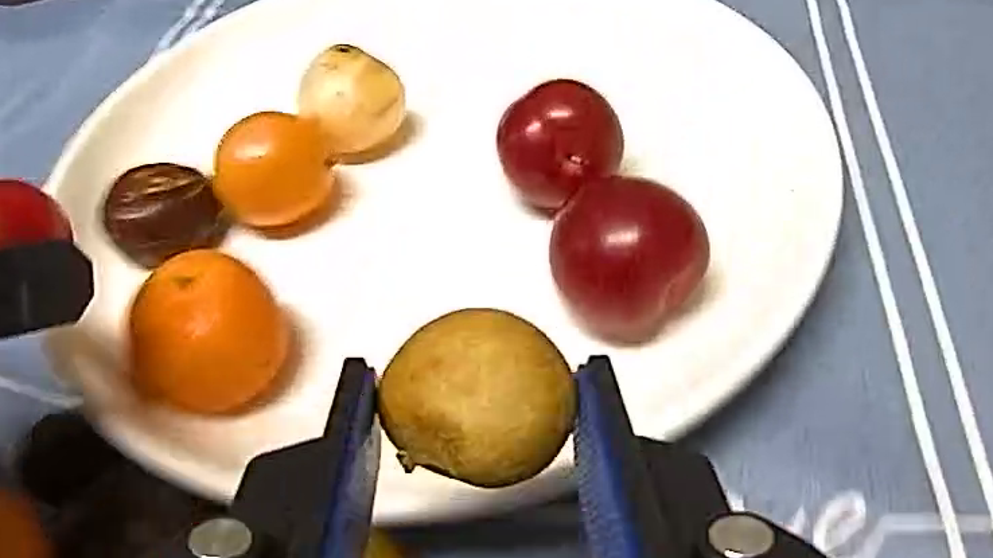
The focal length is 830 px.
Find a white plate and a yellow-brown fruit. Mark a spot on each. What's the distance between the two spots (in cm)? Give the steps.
White plate: at (466, 8), depth: about 33.6 cm
Yellow-brown fruit: at (479, 395), depth: about 10.7 cm
Offset across the image: about 9.7 cm
Depth offset = 33.6 - 10.7 = 22.9 cm
Total distance = sqrt(offset across the image^2 + depth offset^2) = sqrt(9.7^2 + 22.9^2) = 24.9 cm
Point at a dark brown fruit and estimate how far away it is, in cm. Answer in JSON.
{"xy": [159, 214], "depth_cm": 24.7}
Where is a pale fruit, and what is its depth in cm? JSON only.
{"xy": [351, 101], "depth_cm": 27.3}
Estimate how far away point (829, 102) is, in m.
0.277
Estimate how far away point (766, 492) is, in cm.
17.8
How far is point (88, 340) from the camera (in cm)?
21.2
